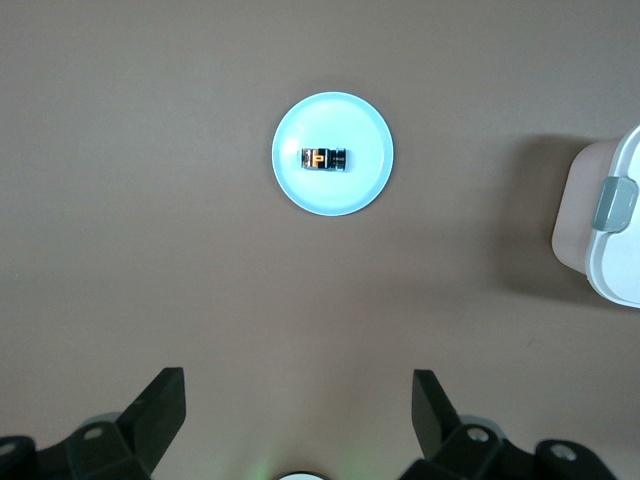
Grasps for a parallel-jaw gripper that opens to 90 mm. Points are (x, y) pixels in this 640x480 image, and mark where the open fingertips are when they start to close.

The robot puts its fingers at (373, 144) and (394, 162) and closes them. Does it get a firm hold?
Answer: No

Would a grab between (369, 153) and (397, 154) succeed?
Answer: Yes

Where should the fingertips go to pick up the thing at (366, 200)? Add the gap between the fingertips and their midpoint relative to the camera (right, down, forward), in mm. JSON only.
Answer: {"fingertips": [[333, 141], [333, 179]], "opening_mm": 58, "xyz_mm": [16, -130, 602]}

